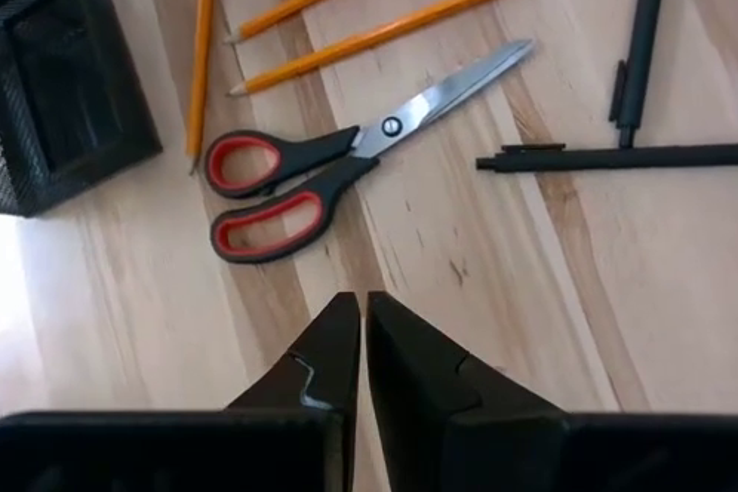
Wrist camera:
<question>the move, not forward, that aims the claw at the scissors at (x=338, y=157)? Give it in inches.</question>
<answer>Left 0.2 inches; up 0.2 inches.</answer>
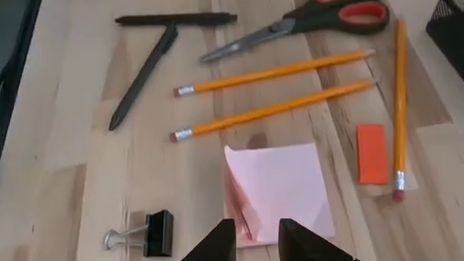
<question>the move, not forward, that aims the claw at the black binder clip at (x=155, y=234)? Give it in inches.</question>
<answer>Left 2.6 inches; down 2.8 inches.</answer>
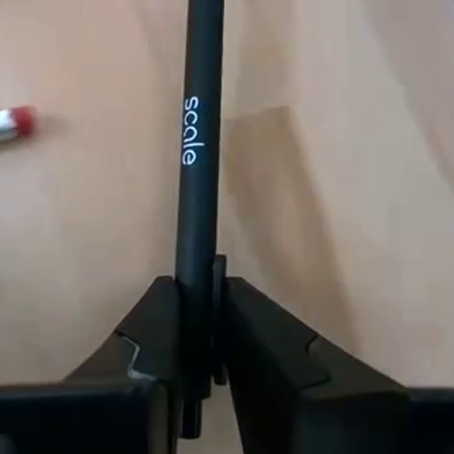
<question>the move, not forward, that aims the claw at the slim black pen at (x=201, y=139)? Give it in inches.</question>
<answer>Left 0.1 inches; up 1.5 inches.</answer>
